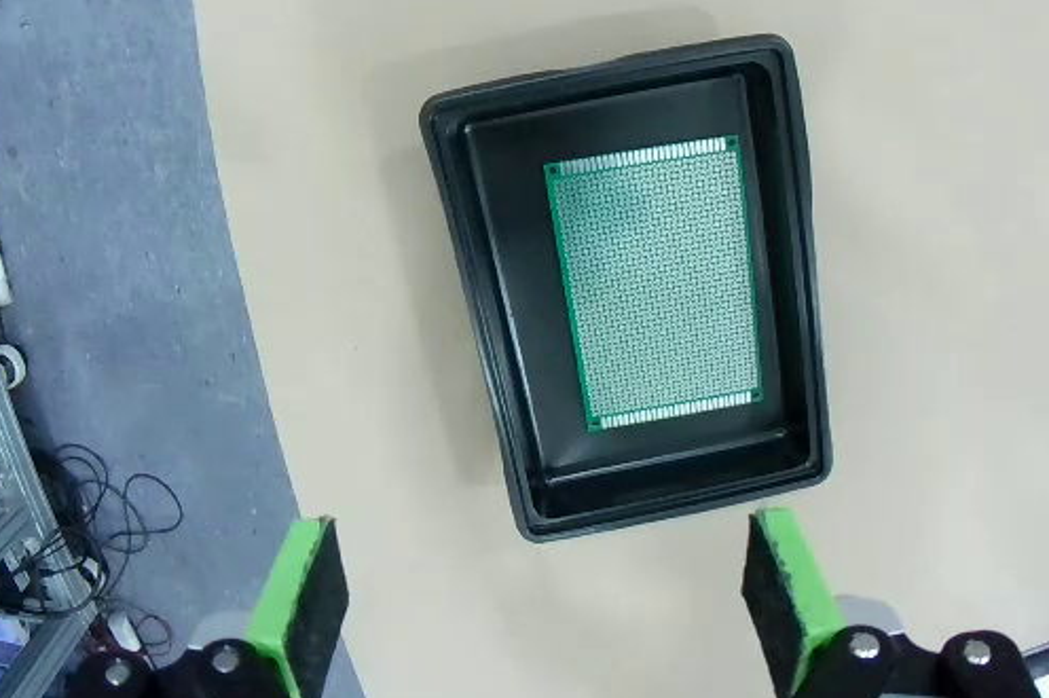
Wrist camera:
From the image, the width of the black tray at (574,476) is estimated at 133 millimeters.
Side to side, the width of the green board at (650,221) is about 78 millimeters.
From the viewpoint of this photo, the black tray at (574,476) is 337 millimeters away.
